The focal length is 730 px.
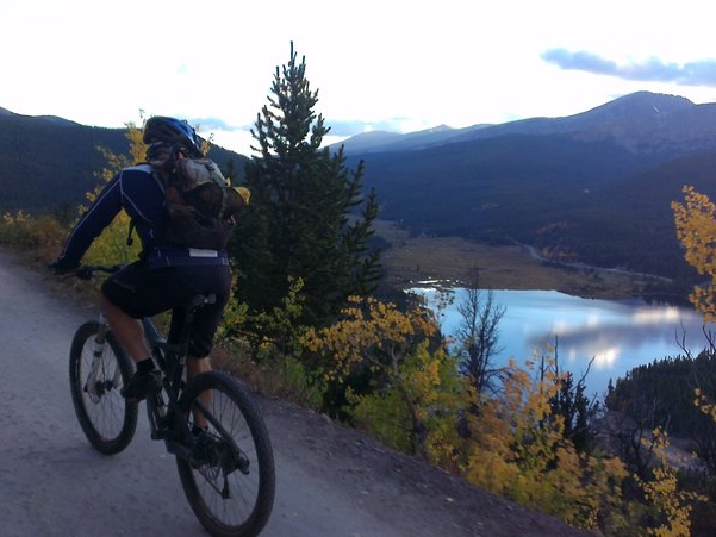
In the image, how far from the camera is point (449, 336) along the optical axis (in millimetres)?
15533

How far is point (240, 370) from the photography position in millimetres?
6625

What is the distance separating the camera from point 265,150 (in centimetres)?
2863

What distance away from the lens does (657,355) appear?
243ft

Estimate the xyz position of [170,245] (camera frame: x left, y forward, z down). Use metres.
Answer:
(0.86, 3.35, -0.10)

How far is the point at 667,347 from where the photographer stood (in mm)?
77459

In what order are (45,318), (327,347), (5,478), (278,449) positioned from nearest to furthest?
(5,478), (278,449), (45,318), (327,347)

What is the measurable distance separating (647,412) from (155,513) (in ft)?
133

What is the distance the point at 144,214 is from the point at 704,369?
4412 cm

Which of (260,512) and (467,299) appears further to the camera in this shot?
(467,299)

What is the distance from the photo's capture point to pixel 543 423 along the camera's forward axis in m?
12.1

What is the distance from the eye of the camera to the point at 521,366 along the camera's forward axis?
1243 cm

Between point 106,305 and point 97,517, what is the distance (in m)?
1.04

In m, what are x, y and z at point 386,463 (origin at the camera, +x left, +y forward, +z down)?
(-0.20, 5.23, 1.40)

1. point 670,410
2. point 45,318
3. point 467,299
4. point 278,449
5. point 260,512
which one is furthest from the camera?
point 670,410

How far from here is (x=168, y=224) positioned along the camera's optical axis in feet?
10.9

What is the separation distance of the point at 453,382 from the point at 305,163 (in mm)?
16873

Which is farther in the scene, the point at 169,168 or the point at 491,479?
the point at 491,479

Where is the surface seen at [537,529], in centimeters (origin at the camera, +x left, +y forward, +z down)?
(-112, 458, 163)

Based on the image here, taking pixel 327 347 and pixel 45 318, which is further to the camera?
pixel 327 347

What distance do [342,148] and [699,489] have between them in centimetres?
2351

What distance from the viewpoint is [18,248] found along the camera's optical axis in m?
13.3

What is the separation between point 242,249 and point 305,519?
1944 centimetres
